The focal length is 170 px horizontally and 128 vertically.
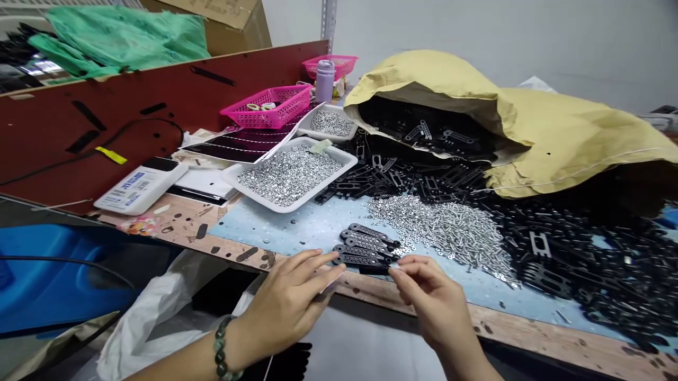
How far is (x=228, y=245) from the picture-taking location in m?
0.28

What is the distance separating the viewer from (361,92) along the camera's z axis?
377mm

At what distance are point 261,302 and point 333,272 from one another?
8.8 cm

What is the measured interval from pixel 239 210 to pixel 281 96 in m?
0.56

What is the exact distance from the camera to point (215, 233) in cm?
29.6

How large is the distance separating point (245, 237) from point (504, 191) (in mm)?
554

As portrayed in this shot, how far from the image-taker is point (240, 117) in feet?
1.45

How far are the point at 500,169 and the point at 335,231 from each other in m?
0.45

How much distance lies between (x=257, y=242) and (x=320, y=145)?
307 mm

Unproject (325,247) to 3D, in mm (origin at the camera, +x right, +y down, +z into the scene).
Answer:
(-16, 135, 298)

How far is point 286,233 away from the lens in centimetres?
31.0

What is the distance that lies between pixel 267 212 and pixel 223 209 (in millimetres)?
83

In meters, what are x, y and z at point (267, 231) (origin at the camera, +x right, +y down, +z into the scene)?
(-0.124, 0.099, 0.307)

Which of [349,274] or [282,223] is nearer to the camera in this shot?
[349,274]

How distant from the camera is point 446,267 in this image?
30.0 centimetres

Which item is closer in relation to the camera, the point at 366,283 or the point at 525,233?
the point at 366,283

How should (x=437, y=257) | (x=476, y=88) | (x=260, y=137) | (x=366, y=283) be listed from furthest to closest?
1. (x=260, y=137)
2. (x=476, y=88)
3. (x=437, y=257)
4. (x=366, y=283)

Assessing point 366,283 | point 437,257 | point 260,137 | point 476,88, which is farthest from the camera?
point 260,137

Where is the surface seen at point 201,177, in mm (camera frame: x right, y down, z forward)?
(-280, -38, 351)

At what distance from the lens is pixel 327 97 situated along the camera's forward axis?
2.263 feet

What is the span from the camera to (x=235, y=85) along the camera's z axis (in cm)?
45.1

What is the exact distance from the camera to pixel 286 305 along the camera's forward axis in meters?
0.17

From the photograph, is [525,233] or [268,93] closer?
[525,233]
